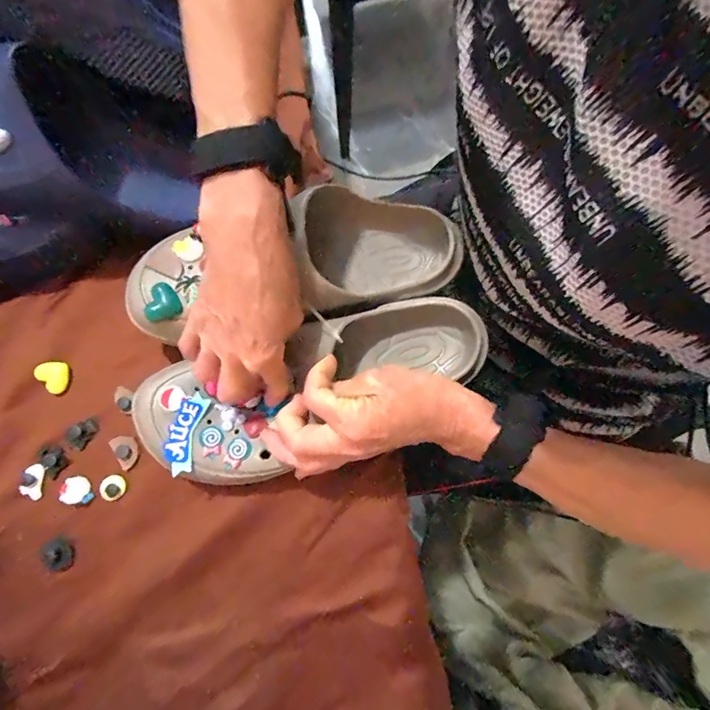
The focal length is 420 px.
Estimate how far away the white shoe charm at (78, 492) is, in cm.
36.1
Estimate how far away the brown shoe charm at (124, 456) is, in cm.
37.1
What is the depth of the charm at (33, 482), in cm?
36.5
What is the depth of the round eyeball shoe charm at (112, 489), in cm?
36.5
